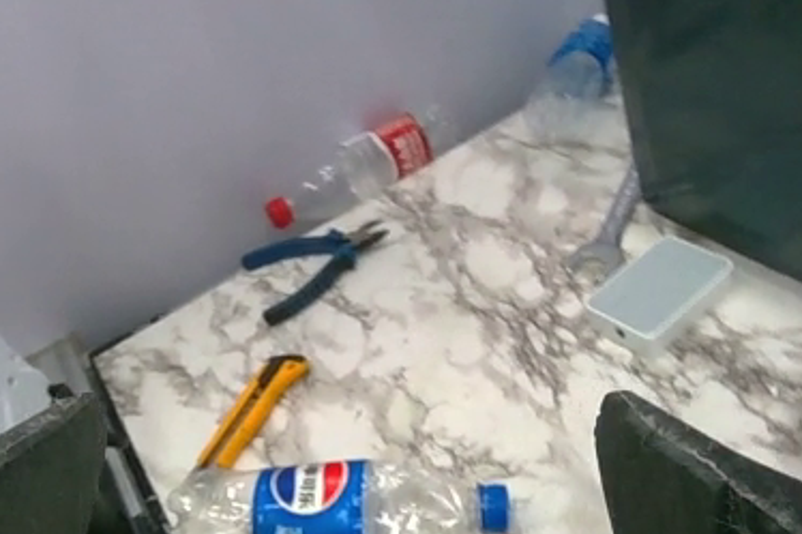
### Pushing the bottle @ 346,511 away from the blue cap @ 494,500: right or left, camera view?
left

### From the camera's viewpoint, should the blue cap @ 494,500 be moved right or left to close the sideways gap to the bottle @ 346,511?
left

